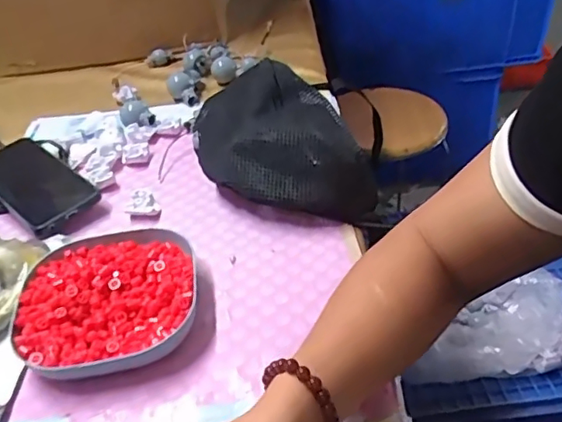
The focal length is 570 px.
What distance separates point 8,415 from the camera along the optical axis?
1.330ft

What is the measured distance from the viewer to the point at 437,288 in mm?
374

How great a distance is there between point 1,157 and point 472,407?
27.38 inches

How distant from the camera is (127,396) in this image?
0.41m

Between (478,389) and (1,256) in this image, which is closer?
(1,256)

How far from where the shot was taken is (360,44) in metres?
1.59

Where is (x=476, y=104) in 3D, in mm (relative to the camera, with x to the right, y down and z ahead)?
(627, -343, 1825)

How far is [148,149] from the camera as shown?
2.228 feet

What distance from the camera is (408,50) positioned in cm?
166.4

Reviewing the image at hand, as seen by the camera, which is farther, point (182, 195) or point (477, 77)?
point (477, 77)

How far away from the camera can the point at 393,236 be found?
403 millimetres

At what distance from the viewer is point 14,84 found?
905 millimetres

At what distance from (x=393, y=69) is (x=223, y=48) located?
887mm

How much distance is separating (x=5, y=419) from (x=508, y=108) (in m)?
2.46

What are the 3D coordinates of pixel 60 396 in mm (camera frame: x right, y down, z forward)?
(-163, 137, 419)

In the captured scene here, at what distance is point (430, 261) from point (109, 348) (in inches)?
9.77

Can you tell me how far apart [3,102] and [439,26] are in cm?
128.2

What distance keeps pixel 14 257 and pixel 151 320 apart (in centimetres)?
15.0

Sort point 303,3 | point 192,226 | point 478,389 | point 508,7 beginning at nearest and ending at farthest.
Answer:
point 192,226
point 478,389
point 303,3
point 508,7

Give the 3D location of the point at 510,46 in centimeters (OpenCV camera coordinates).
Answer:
(71.8, -51.4, 177.8)

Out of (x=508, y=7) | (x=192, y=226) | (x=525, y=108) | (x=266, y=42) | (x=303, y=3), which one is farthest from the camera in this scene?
(x=508, y=7)

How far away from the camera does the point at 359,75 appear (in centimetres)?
160.1

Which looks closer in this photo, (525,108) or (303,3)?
(525,108)
